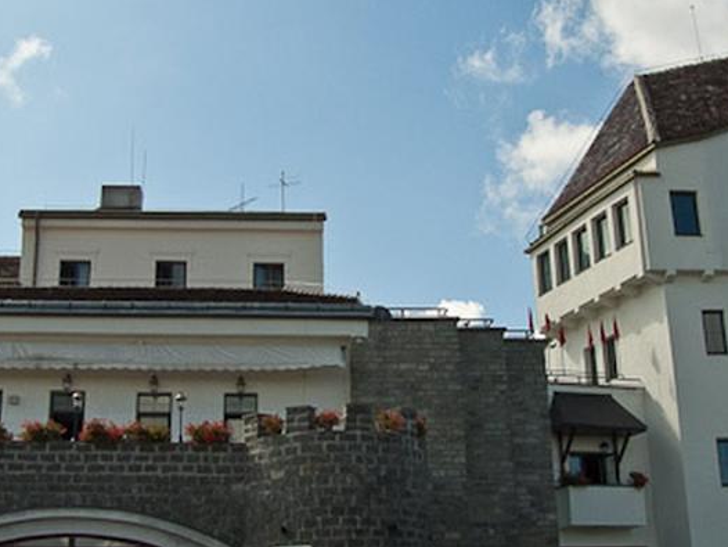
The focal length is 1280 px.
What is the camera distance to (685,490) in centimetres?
3537

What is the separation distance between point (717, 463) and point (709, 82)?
13.0 metres

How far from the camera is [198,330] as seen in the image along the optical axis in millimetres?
31260

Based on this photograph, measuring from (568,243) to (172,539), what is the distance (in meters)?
20.2

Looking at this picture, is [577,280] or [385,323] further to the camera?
[577,280]

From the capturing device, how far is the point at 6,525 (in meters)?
26.1

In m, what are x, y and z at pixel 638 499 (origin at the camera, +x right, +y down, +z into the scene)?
(7.68, 6.30, 35.78)

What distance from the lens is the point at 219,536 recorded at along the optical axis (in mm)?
26680

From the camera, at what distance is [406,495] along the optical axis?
85.6 feet

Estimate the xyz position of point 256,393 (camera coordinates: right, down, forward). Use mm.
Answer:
(-2632, 2954, 31424)

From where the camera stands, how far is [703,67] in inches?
1681

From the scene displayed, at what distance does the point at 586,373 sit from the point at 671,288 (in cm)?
509

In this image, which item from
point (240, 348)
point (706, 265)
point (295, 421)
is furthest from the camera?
point (706, 265)

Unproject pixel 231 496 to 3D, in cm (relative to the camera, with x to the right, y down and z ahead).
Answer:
(-279, 469, 2700)

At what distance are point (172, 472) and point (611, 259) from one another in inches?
685

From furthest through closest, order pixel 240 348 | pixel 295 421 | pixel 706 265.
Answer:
pixel 706 265
pixel 240 348
pixel 295 421

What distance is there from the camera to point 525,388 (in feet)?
112

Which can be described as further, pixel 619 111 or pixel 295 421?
pixel 619 111

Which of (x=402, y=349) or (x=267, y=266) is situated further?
(x=267, y=266)

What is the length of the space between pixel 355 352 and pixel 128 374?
18.5 feet

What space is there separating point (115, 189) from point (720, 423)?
781 inches

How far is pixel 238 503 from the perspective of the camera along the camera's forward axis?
26971 mm

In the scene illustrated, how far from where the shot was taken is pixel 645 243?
37.2 metres
